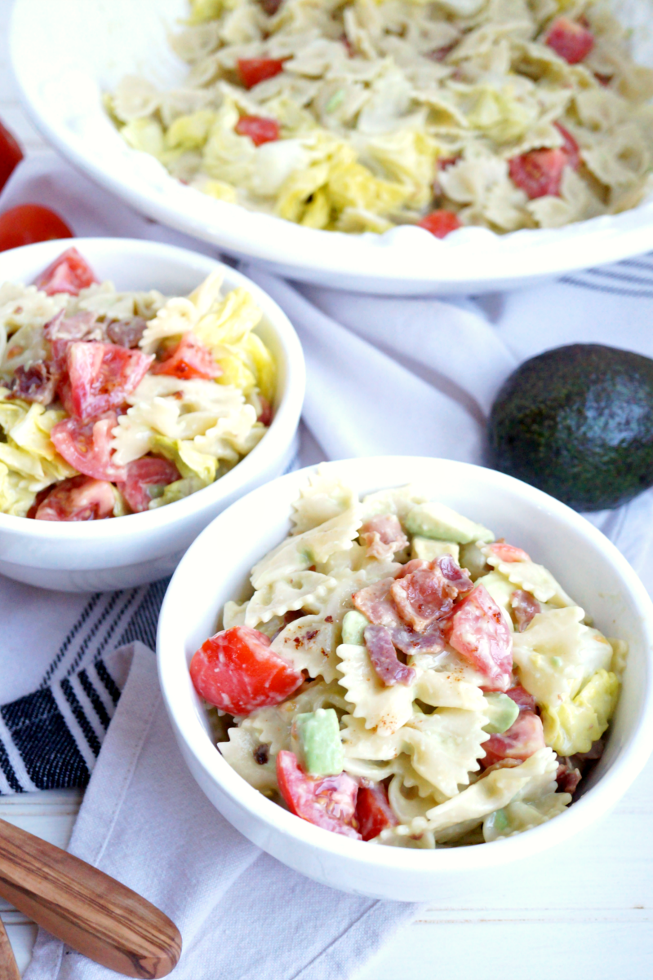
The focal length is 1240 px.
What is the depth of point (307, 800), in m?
0.329
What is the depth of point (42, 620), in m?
0.439
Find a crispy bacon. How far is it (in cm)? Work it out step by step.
Location: (429, 592)
Edge pixels: (399, 615), (461, 569)
Apparent span = sqrt((461 - 399)^2 + (615 - 569)^2) = 77 px
True span: about 2.2 cm
Depth = focal length * true span / apparent span = 1240 * 2.2 / 77 = 35.4 cm
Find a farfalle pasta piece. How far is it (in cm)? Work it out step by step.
Location: (318, 631)
Edge pixels: (297, 669), (354, 573)
Apparent span = sqrt((354 - 297)^2 + (669 - 573)^2) = 112 px
True span: about 3.2 cm
Depth = focal length * true span / apparent span = 1240 * 3.2 / 112 = 35.4 cm
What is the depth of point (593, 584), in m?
0.381
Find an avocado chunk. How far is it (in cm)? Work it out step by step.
Location: (444, 524)
Edge pixels: (406, 514), (493, 536)
Apparent span = sqrt((493 - 406)^2 + (536 - 514)^2) = 90 px
True span: about 2.8 cm
Depth = focal length * true span / apparent span = 1240 * 2.8 / 90 = 38.6 cm
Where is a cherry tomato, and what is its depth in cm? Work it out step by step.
Location: (242, 671)
Edge pixels: (191, 660), (299, 684)
Apparent span = sqrt((299 - 191)^2 + (684 - 660)^2) = 111 px
True span: about 3.1 cm
Depth = focal length * true span / apparent span = 1240 * 3.1 / 111 = 34.6 cm
